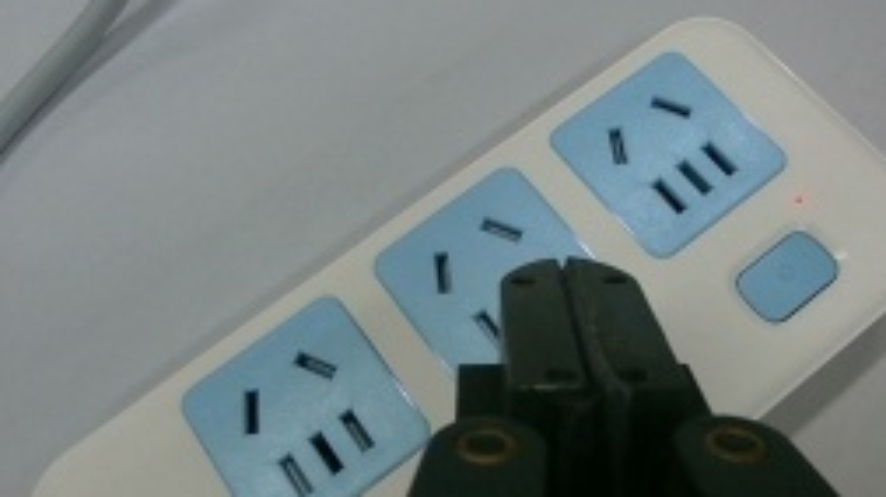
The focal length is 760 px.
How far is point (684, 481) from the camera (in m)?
0.064
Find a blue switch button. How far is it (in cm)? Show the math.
Position in the image: (786, 278)
Edges: (749, 307), (826, 245)
Apparent size = √((826 - 749)² + (307 - 245)²) = 99 px
True size ≈ 1.9 cm
Distance = focal length · true size / apparent size = 760 · 1.9 / 99 = 14.6 cm
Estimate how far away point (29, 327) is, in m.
0.176
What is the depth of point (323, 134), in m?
0.190
